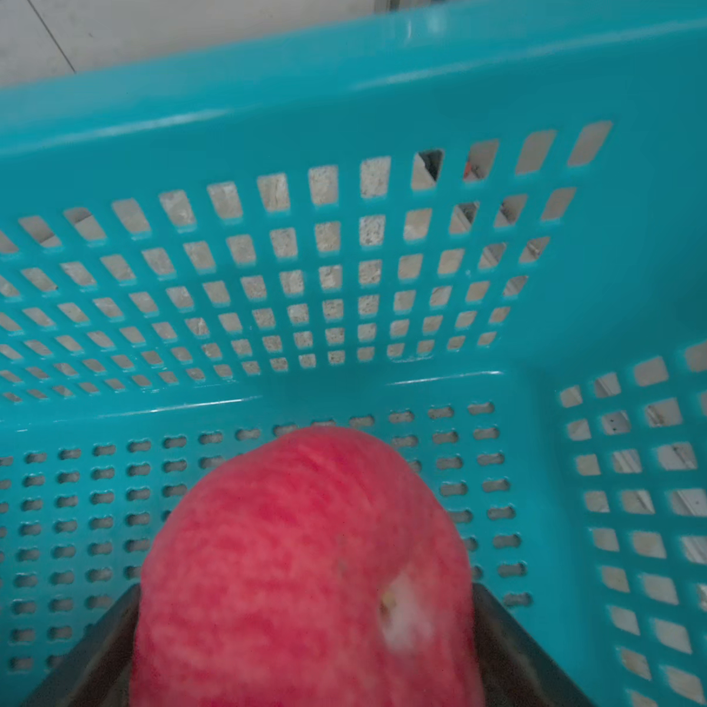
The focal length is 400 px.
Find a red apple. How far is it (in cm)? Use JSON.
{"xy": [305, 562], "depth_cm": 6.7}
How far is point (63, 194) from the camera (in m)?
0.081
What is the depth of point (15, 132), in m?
0.072
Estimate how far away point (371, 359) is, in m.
0.149
